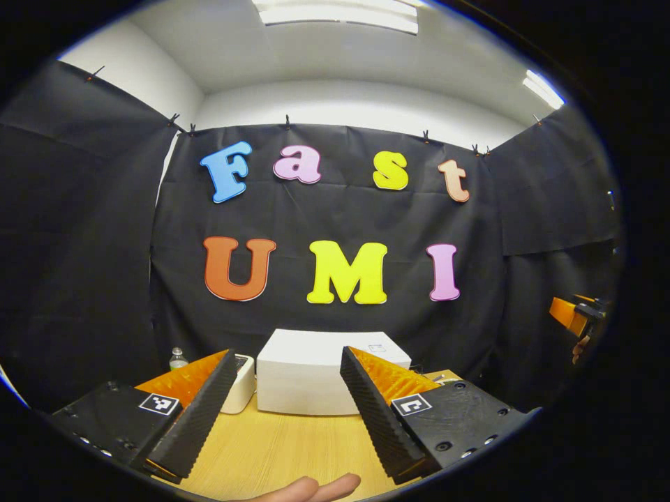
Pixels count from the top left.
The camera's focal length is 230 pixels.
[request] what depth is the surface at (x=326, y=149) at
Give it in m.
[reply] 0.992 meters
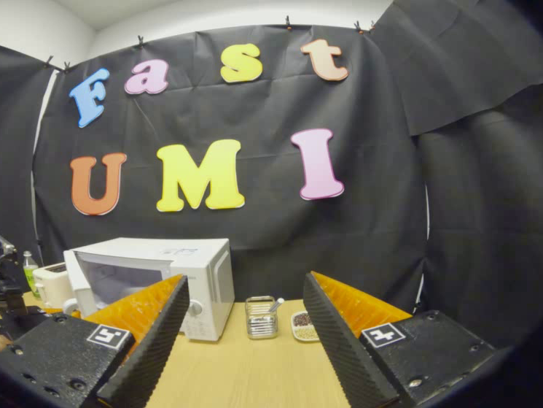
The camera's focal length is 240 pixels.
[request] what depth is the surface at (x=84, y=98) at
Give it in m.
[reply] 0.721 meters
